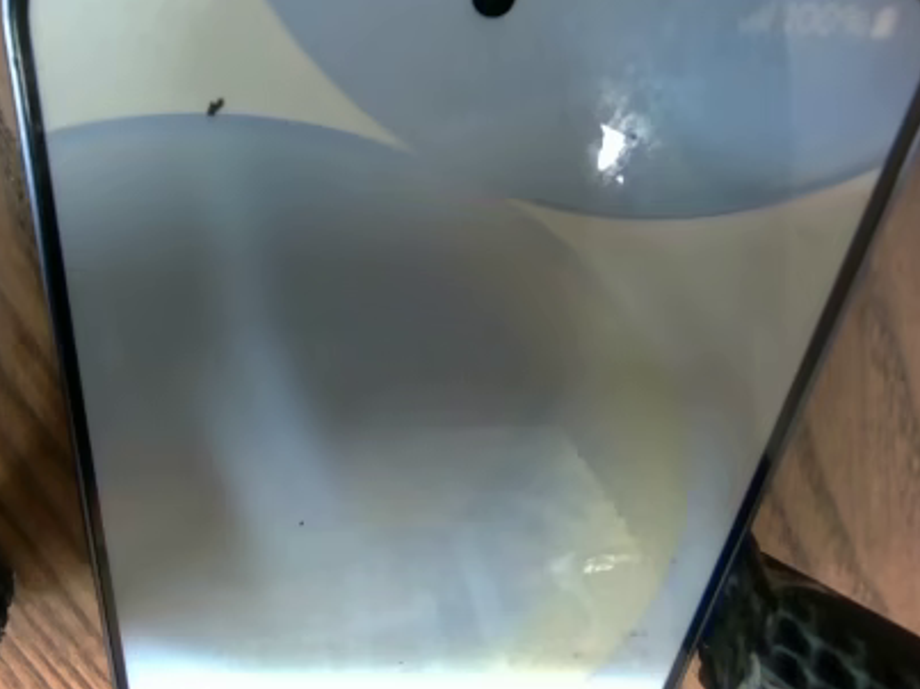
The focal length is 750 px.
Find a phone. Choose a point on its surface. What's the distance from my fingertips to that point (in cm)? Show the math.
Where the fingertips would meet: at (353, 580), depth: about 9.5 cm
Phone: at (462, 165), depth: about 6.3 cm
Ahead = object depth - fingertip depth = 6.3 - 9.5 = -3.2 cm
Right of the fingertips: about 1.0 cm
Down from the fingertips: about -4.7 cm
Straight-line distance = sqrt(ahead^2 + right^2 + down^2) = sqrt((-3.2)^2 + 1.0^2 + (-4.7)^2) = 5.8 cm
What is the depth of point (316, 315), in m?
0.070
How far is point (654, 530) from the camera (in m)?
0.084
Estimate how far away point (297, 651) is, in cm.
9.4
